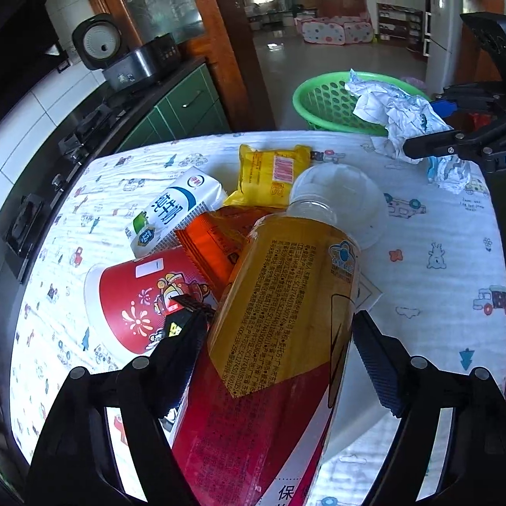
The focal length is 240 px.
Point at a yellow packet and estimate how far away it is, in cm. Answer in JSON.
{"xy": [271, 171], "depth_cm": 22.0}
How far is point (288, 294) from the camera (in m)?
0.09
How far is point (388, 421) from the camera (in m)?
0.13
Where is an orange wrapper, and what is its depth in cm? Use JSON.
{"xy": [208, 245], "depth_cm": 15.1}
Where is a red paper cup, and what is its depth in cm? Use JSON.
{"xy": [137, 299], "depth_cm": 13.9}
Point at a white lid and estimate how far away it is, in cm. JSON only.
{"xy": [340, 198], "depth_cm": 19.5}
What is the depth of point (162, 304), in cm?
14.3
